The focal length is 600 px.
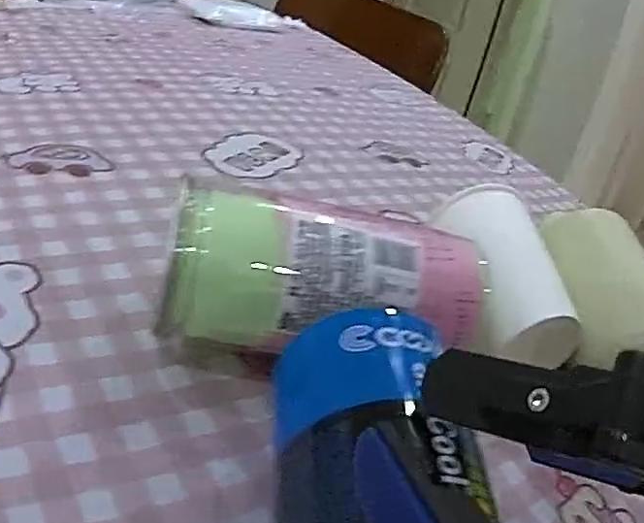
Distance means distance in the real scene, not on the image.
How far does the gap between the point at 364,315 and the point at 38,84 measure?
1.284ft

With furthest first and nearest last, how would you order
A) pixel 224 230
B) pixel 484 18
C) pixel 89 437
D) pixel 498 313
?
pixel 484 18, pixel 498 313, pixel 224 230, pixel 89 437

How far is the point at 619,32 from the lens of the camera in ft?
6.41

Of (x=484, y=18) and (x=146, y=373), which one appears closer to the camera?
(x=146, y=373)

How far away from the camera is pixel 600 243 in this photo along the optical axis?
0.32 metres

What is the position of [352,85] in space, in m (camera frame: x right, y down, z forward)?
(0.043, -0.209, 0.701)

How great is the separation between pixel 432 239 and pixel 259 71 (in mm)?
459

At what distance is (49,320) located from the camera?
9.06 inches

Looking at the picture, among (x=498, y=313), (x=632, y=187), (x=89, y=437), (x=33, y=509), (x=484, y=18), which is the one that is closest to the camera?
(x=33, y=509)

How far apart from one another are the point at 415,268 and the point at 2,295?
0.572 feet

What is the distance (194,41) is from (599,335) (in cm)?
59.1

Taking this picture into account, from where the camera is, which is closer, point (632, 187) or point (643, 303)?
point (643, 303)

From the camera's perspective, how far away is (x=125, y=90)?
485 millimetres

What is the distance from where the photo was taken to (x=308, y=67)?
72.0 centimetres

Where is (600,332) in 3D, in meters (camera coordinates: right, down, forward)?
(0.145, 0.034, 0.281)

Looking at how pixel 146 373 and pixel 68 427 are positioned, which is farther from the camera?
pixel 146 373

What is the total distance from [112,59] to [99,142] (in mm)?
210

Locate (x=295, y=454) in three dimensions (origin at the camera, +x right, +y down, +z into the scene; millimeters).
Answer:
(-6, 53, 161)

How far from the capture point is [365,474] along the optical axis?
0.11 meters

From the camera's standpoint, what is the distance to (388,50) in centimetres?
98.0

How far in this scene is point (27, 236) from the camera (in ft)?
0.89

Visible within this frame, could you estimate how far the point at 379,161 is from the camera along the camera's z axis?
50.3 cm

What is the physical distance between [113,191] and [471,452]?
257 millimetres
